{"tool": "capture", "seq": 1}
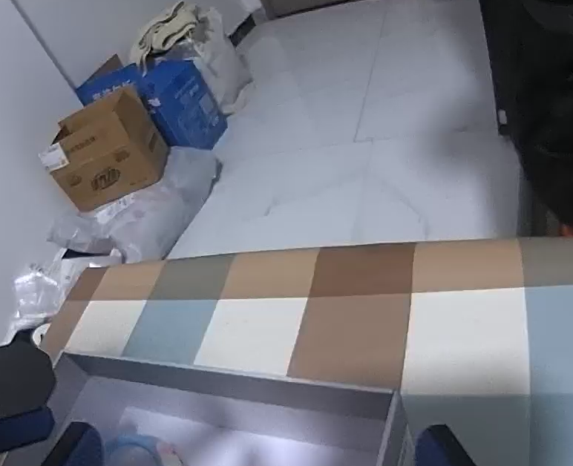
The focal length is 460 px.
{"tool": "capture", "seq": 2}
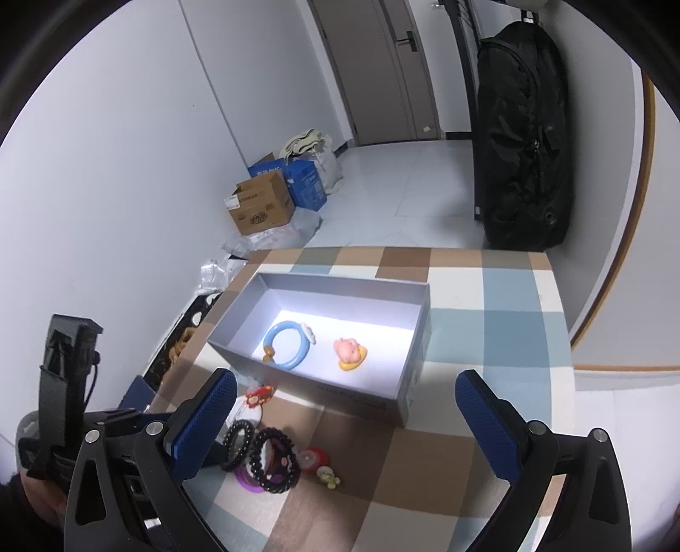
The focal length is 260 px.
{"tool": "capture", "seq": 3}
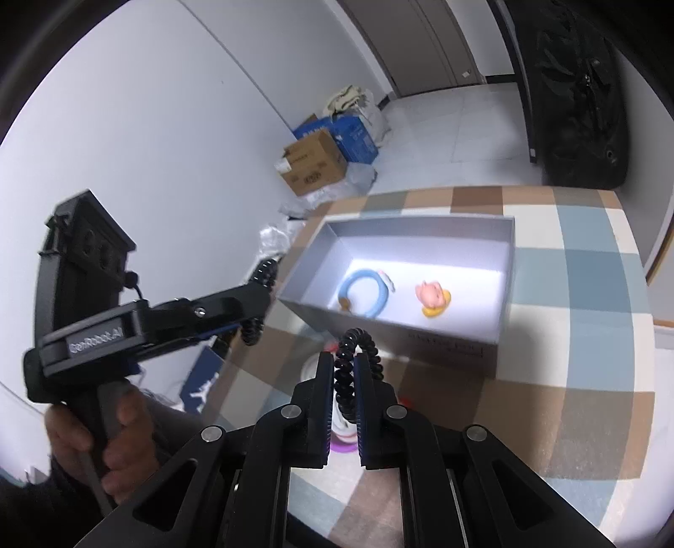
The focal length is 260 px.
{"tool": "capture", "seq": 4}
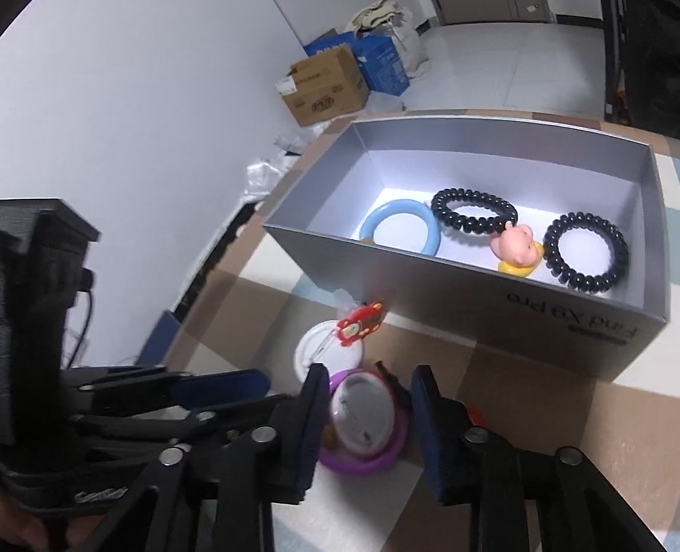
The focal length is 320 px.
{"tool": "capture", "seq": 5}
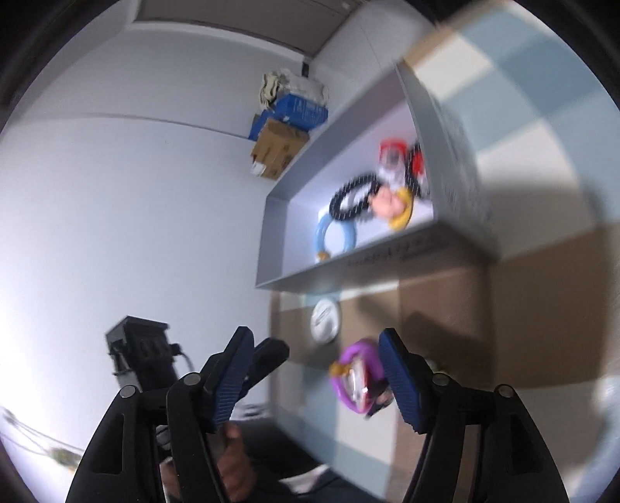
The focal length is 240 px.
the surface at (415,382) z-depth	0.073 m
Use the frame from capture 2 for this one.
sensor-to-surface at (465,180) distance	1.313 m
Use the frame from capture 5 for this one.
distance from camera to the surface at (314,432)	0.198 m
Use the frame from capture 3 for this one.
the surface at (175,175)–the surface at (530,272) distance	1.111 m
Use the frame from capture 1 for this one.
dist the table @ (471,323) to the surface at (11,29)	1.340 m
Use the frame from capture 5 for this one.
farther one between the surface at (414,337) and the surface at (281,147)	The surface at (281,147)
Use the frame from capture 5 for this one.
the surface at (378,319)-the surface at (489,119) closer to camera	The surface at (489,119)
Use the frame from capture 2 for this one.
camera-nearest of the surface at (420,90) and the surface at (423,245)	The surface at (423,245)
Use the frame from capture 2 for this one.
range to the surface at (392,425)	0.183 m
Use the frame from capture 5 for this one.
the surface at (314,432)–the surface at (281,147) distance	1.102 m
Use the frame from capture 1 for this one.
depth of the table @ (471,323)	0.219 m
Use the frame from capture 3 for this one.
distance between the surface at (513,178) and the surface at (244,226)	1.148 m
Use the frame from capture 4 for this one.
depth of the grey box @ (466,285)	0.104 m
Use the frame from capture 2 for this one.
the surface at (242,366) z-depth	0.221 m
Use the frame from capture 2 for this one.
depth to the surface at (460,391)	0.096 m
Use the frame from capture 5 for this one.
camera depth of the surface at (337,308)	0.204 m
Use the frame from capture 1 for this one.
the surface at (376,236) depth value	0.908 m
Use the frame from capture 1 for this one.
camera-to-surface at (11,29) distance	1.029 m
